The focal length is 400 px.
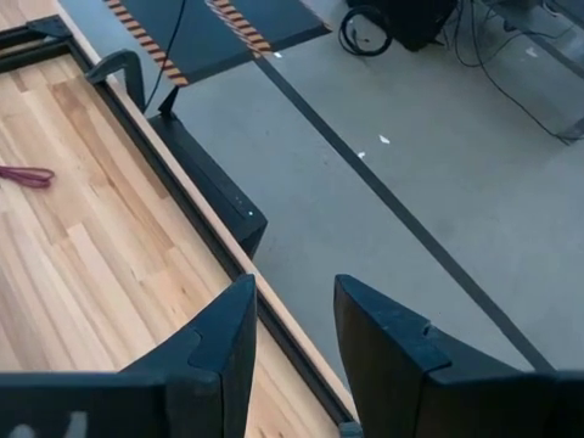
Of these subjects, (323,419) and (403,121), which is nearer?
(323,419)

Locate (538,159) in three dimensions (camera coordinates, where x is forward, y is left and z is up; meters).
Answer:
(2.206, -1.298, 0.312)

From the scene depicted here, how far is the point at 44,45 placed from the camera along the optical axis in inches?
26.49

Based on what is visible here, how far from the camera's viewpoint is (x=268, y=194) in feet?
5.513

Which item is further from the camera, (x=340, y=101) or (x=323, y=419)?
(x=340, y=101)

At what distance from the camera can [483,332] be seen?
1622 mm

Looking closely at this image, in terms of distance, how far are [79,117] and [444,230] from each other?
1584 millimetres

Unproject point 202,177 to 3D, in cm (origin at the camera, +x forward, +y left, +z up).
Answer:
(105.9, 24.2, 11.3)

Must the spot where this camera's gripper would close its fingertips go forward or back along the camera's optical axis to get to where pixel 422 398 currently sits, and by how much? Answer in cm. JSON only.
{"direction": "back", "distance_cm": 4.6}

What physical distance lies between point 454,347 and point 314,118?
1.960 meters

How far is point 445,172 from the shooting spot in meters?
1.996

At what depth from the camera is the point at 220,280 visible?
566 mm

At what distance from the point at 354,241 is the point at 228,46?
3.990 feet

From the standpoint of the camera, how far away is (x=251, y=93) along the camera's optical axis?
1.940 m

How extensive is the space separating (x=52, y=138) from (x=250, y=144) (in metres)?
1.213

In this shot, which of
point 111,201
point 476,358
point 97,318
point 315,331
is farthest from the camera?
point 315,331

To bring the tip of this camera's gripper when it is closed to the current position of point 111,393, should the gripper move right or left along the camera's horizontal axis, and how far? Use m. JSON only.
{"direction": "left", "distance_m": 0.018}

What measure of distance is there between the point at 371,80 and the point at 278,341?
1.935m

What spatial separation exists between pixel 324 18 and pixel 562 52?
1476 millimetres

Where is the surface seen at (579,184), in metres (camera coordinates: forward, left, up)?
(2.191, -1.497, 0.181)

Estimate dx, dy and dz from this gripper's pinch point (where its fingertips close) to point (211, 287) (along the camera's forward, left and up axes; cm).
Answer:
(44.8, 11.7, -7.8)

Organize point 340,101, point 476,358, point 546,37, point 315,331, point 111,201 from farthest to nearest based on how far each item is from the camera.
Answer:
point 546,37 > point 340,101 > point 315,331 > point 111,201 > point 476,358

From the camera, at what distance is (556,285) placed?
72.15 inches

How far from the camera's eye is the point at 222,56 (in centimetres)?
201.3

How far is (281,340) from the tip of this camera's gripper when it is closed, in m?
0.457

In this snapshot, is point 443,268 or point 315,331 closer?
point 315,331

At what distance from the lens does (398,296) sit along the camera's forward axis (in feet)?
5.252
